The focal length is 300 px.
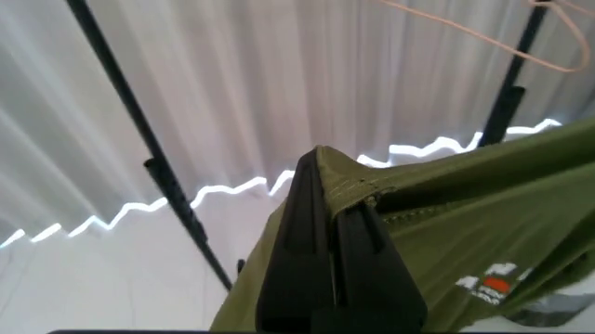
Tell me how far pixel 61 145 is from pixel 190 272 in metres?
0.716

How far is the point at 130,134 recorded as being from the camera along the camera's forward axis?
120.7cm

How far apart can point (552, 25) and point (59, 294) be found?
230.3cm

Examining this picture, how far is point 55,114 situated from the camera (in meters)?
1.107

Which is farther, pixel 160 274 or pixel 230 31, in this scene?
pixel 160 274

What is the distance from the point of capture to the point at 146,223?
1445 mm

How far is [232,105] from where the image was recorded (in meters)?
1.230

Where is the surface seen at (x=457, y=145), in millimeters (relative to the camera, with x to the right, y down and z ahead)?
(871, -120, 1592)

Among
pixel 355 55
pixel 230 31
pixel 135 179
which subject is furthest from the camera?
pixel 135 179

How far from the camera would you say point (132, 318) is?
1114 mm

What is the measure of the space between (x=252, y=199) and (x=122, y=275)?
2.090ft

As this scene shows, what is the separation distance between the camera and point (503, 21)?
47.10 inches

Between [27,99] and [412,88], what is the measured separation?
1.481m

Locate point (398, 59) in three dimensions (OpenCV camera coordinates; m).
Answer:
(0.425, -0.437, 1.217)

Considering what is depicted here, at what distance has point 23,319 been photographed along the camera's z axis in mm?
1155

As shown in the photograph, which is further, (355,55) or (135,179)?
(135,179)

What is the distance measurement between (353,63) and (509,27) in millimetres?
660

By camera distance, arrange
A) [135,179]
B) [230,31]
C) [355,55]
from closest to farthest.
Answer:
1. [230,31]
2. [355,55]
3. [135,179]

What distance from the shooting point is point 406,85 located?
1.313 meters

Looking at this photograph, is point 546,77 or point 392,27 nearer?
point 392,27

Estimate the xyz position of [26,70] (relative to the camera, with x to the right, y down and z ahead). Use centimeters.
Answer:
(-86.9, -31.9, 98.3)

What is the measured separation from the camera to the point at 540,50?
1312mm

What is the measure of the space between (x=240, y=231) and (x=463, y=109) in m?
1.209
